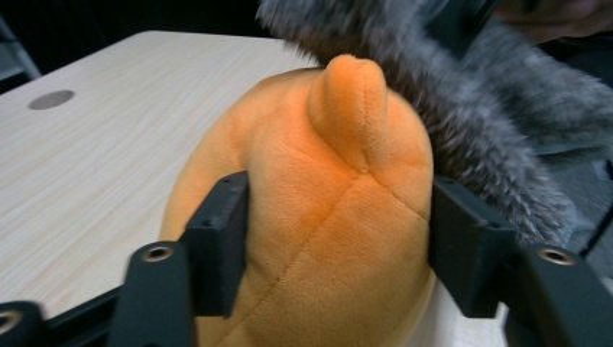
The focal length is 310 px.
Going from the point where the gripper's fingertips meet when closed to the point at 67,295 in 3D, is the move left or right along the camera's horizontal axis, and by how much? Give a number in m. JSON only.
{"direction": "left", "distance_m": 0.153}

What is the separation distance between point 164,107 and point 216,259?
33.0 cm

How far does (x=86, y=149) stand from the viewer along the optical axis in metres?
0.301

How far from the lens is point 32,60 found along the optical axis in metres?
1.636

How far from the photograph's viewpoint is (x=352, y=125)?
7.8 cm

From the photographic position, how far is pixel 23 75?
1.656 metres

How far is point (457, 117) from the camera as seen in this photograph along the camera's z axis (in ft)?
0.306

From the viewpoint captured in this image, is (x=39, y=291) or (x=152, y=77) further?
(x=152, y=77)

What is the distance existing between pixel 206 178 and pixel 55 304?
6.28 inches

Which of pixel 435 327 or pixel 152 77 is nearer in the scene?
pixel 435 327

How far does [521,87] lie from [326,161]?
0.085 m

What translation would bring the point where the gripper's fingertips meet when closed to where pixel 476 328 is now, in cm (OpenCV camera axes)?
(7.7, 7.1, 4.4)

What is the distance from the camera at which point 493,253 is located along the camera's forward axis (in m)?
0.063

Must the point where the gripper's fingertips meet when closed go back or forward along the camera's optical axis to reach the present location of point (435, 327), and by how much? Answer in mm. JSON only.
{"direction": "forward", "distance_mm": 46}

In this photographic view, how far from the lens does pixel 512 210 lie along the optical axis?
103mm

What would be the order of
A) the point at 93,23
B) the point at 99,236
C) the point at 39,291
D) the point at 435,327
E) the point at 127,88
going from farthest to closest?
1. the point at 93,23
2. the point at 127,88
3. the point at 99,236
4. the point at 39,291
5. the point at 435,327

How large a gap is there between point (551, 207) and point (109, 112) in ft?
1.319

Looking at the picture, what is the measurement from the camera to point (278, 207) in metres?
0.083

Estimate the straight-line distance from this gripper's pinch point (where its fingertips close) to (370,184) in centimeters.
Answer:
3.4

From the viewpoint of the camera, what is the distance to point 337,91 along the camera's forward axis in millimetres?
78

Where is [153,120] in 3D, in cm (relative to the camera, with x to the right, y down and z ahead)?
(-16.2, -5.6, 33.2)

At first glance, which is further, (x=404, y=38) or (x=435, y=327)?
(x=435, y=327)

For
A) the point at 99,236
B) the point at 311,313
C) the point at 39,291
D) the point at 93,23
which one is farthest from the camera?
the point at 93,23

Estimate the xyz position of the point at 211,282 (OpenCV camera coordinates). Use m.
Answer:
(-0.021, 0.024, 0.069)

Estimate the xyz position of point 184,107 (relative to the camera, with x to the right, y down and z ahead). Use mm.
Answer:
(-136, -74, 349)
